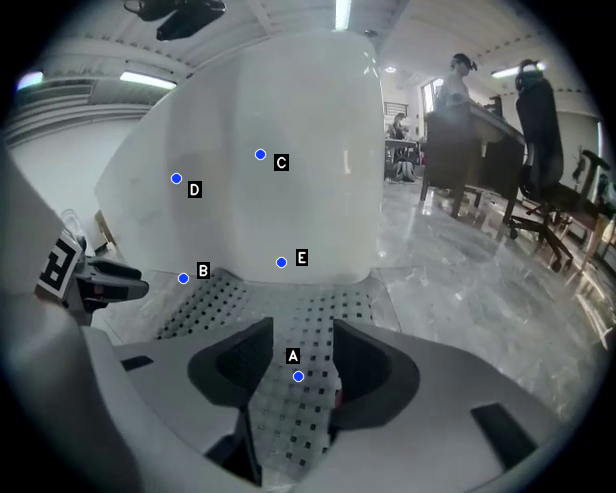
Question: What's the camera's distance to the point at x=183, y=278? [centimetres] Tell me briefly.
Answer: I'd estimate 47.3 cm.

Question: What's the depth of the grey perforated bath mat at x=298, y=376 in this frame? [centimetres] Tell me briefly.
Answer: Around 20.0 cm.

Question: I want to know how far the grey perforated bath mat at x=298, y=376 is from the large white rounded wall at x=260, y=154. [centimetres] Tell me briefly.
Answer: Just about 42.0 cm.

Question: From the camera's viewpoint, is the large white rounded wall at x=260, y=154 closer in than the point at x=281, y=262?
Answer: yes

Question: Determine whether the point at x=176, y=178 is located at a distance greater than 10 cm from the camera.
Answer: yes

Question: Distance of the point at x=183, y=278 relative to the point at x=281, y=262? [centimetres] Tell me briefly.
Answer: It's about 44.1 cm.

